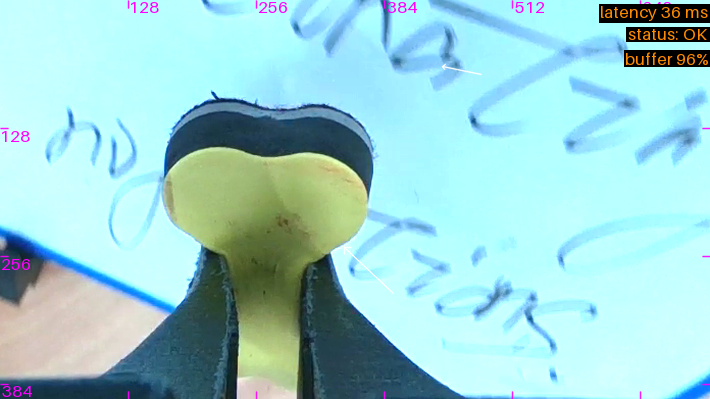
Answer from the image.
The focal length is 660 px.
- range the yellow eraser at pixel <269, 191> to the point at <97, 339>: 19.7 cm
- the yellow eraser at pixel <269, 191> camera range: 11.6 cm
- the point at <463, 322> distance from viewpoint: 23.2 cm
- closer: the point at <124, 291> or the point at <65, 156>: the point at <65, 156>
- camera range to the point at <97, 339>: 27.6 cm
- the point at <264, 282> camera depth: 12.7 cm
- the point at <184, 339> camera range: 9.0 cm
